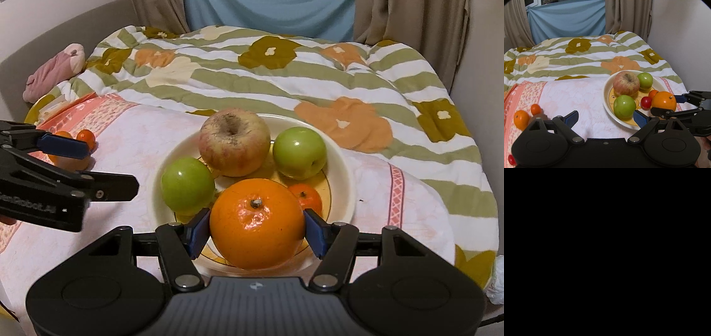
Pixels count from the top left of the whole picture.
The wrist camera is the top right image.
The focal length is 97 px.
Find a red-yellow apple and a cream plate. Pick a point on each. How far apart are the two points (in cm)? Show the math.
Red-yellow apple: at (625, 83), depth ≈ 22.6 cm
Cream plate: at (607, 89), depth ≈ 27.0 cm
Gap across the image ≈ 4.6 cm
Depth gap = 27.0 − 22.6 = 4.4 cm
Total distance = √(gap across the image² + depth gap²) = √(4.6² + 4.4²) = 6.4 cm
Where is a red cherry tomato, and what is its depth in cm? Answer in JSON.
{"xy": [646, 102], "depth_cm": 23.5}
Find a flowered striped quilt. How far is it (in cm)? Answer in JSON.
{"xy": [581, 57], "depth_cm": 71.8}
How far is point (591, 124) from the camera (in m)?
0.222
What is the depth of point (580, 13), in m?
0.985
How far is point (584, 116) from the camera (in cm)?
23.6
